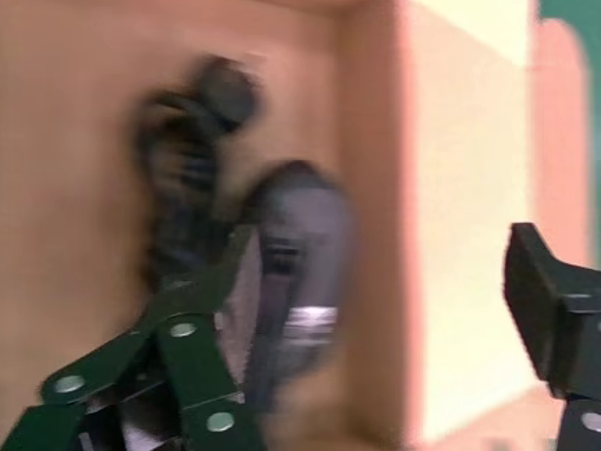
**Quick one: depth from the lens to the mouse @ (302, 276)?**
About 10.4 inches.

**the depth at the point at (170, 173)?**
About 10.2 inches.

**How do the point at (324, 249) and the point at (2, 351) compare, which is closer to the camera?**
The point at (2, 351).

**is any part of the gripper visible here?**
Yes, its black fingers show along the bottom and right edges.

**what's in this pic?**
A blurry wrist-camera view of a dark computer mouse and its black cable inside an open cardboard box, with black gripper fingers in the foreground.

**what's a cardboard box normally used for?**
Storing or shipping things.

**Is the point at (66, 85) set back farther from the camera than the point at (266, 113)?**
No.

